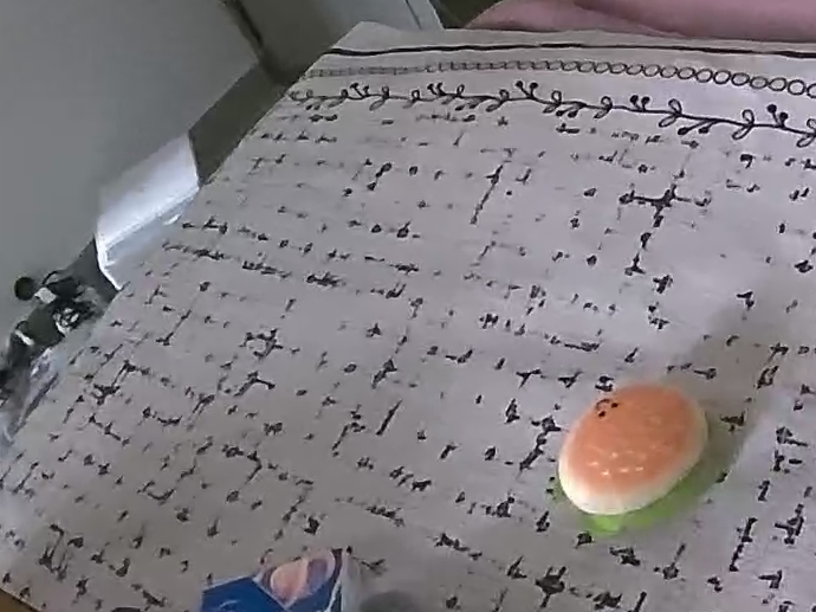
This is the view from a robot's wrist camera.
Swinging the camera left or right would put the burger closer to the centre of view. Which is it?

Right.

Where would the burger land, top or bottom, once the image is given a quarter-turn clockwise?

Bottom.

